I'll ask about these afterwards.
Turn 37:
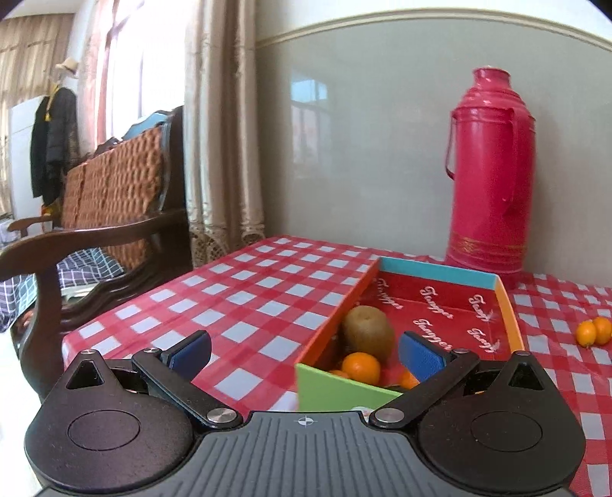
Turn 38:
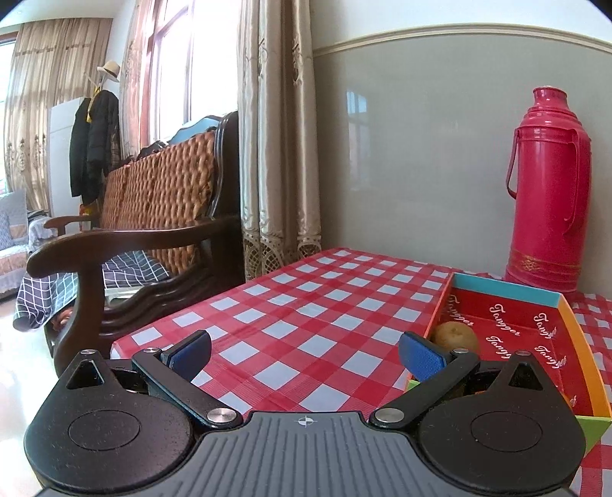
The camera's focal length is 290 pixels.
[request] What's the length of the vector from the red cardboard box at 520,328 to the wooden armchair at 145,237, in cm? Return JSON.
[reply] {"value_cm": 71.4}
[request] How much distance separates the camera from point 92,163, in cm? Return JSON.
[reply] {"value_cm": 152.1}
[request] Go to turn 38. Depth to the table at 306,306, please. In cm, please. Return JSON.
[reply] {"value_cm": 39.7}
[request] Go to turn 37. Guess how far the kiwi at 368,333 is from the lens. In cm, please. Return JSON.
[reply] {"value_cm": 23.5}
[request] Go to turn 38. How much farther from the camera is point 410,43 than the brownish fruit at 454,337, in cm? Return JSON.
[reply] {"value_cm": 26.7}
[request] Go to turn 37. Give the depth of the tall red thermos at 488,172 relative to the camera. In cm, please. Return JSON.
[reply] {"value_cm": 33.9}
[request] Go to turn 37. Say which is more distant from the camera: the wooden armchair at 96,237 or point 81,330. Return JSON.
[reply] {"value": "wooden armchair at 96,237"}
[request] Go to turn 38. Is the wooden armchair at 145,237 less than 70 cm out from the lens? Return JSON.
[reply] {"value": true}
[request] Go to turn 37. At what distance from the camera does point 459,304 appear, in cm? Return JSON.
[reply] {"value_cm": 34.0}
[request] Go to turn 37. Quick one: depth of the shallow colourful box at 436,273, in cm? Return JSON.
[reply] {"value_cm": 34.8}
